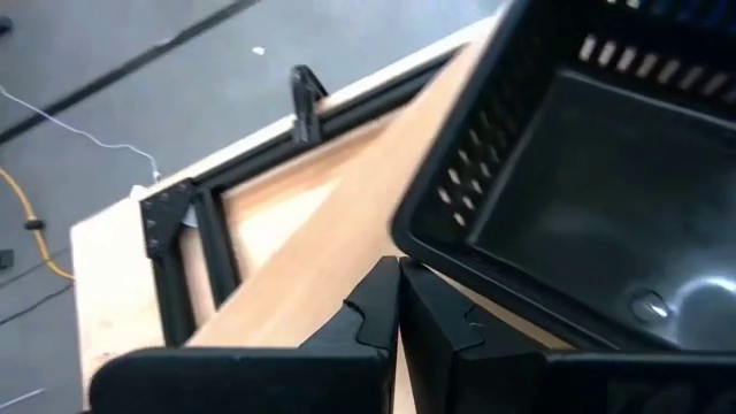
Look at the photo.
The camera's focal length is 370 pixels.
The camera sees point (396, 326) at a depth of 0.067 m.
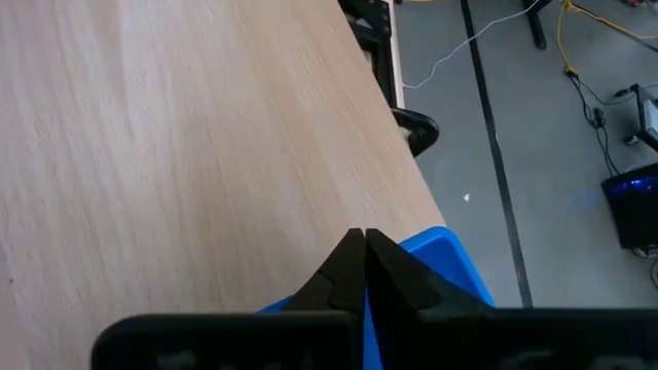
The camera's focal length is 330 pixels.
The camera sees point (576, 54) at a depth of 2.439 m.
